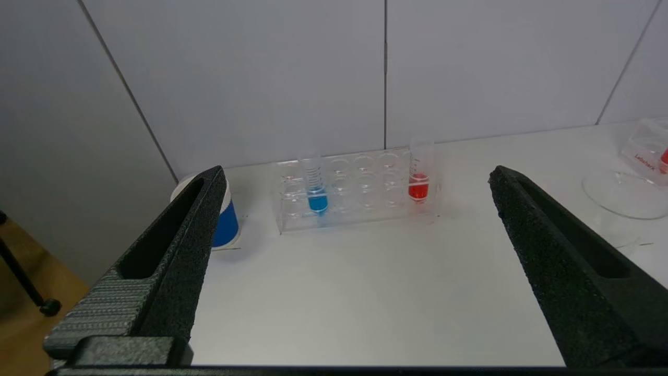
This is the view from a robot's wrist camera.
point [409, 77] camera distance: 54.1 centimeters
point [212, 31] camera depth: 48.4 centimeters
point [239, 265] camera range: 48.1 centimeters
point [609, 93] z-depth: 59.5 centimeters
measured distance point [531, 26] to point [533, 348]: 44.5 centimeters
